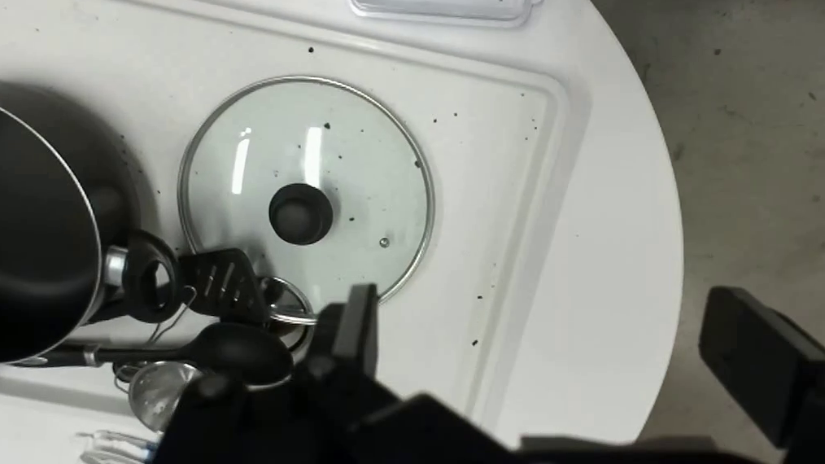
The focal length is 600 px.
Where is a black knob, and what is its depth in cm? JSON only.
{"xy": [299, 206], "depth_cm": 52.6}
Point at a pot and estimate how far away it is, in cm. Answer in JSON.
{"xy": [36, 263], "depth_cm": 59.6}
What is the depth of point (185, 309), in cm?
62.0
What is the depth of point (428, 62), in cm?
53.2
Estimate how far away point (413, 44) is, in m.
0.533
